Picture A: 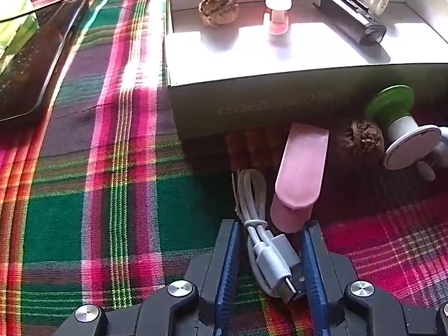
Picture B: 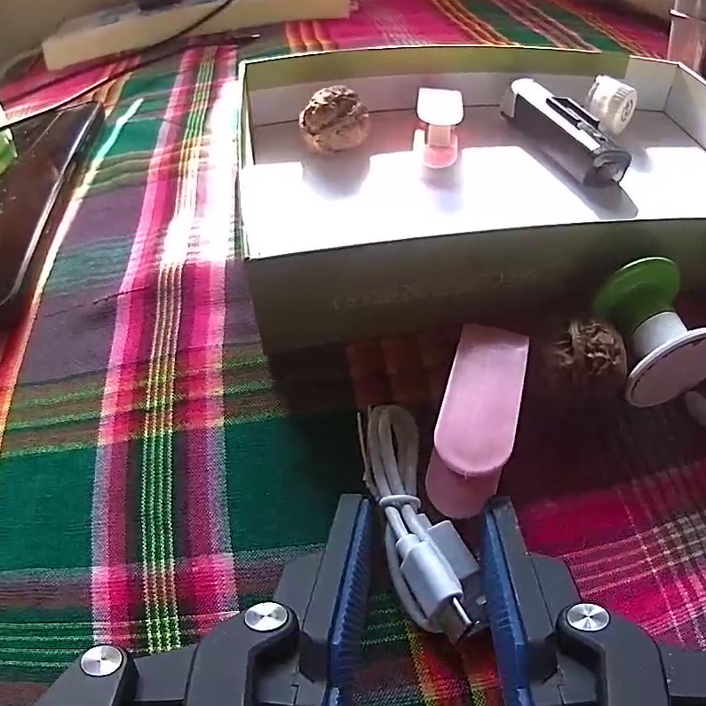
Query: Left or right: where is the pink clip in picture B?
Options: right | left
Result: right
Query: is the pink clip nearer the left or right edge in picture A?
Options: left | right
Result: right
